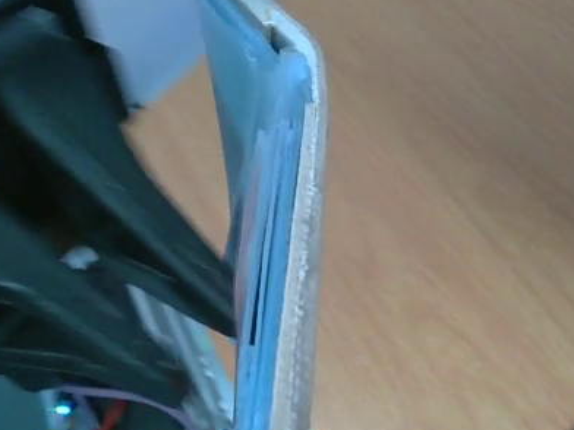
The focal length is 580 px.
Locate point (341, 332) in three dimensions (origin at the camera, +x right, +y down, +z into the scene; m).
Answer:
(0.039, 0.085, 0.411)

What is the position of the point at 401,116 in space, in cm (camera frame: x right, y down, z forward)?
(9.0, -7.7, 46.8)

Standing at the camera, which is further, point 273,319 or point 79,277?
point 79,277

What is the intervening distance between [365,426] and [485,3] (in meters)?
0.342

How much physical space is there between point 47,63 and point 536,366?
32.5 centimetres

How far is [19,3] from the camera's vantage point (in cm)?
14.6

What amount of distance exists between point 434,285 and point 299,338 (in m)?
0.339

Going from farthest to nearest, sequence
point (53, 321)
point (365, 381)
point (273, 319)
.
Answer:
point (365, 381)
point (53, 321)
point (273, 319)

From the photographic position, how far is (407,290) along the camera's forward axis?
1.326 ft

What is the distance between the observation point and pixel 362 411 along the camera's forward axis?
381mm

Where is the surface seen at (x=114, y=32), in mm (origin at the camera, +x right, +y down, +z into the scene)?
(-182, -192, 615)

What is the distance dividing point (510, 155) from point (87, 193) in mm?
353

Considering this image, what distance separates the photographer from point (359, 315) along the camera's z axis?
1.350ft

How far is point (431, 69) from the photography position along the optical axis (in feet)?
1.559

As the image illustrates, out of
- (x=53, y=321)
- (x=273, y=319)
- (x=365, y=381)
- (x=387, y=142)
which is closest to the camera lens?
(x=273, y=319)

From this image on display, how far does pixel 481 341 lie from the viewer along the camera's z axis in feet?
1.208

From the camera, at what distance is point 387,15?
51.9cm

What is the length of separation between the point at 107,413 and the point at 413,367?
0.251 m

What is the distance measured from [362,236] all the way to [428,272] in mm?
59

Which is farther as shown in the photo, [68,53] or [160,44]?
[160,44]

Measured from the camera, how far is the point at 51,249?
4.40 inches

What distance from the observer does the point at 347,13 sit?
54.1 centimetres

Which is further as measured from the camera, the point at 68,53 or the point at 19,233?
the point at 68,53
